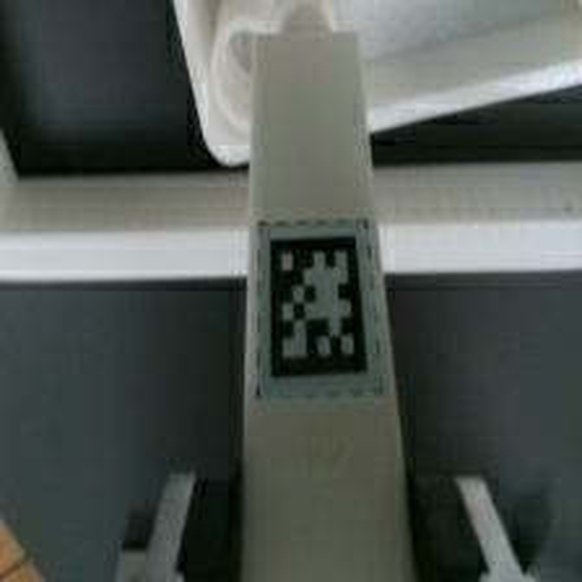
### Point (133, 396) — depth (millimetres)?
Point (133, 396) sits about 338 mm away.

### Report the depth value at point (97, 497). (Unit: millimetres)
Close to 411 mm.

### Estimate the camera's range to point (510, 339). (Unit: millimetres)
Looks like 303 mm.

### What's the spatial distance between point (128, 523) and point (68, 27) (millimetres)?
Somewhere around 316 mm.

